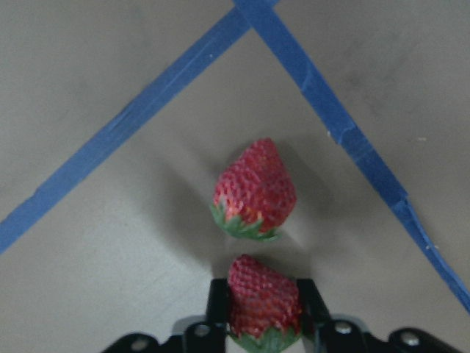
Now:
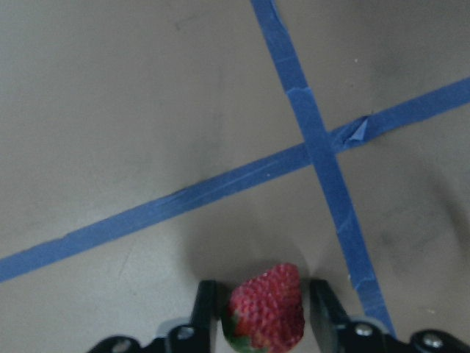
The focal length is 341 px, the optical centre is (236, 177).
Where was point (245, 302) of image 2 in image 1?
[226, 184]
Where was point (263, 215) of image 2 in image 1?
[221, 101]
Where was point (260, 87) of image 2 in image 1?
out of view
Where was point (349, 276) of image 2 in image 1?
[328, 132]
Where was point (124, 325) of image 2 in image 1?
[128, 257]
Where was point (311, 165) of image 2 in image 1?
[251, 28]
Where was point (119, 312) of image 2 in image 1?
[118, 246]
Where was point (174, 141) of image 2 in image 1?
[101, 54]
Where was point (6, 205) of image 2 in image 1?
out of view
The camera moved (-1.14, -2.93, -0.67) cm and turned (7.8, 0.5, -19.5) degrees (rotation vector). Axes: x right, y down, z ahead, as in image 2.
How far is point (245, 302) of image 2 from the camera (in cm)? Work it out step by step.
Same point in image 1: (226, 184)
Lens distortion: small
Corrected for the turn = (226, 184) rotated by (-7.8, -0.5, 19.5) degrees = (213, 226)
Shift in y = 226 - 302 = -76 px
Pixels from centre = 226 - 177 = 49 px
Depth = (focal length * move down - pixels from centre * move ahead) / shift = (341 * (-2.93) - 49 * (-0.67)) / (-76) = (-999.13 - (-32.83)) / (-76) = -966.3 / (-76) = 12.7 cm
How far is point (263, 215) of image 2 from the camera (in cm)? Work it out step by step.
Same point in image 1: (221, 101)
Lens distortion: small
Corrected for the turn = (221, 101) rotated by (-7.8, -0.5, 19.5) degrees = (236, 147)
Shift in y = 147 - 215 = -68 px
Pixels from centre = 147 - 177 = -30 px
Depth = (focal length * move down - pixels from centre * move ahead) / shift = (341 * (-2.93) - (-30) * (-0.67)) / (-68) = (-999.13 - 20.1) / (-68) = -1019.23 / (-68) = 15.0 cm
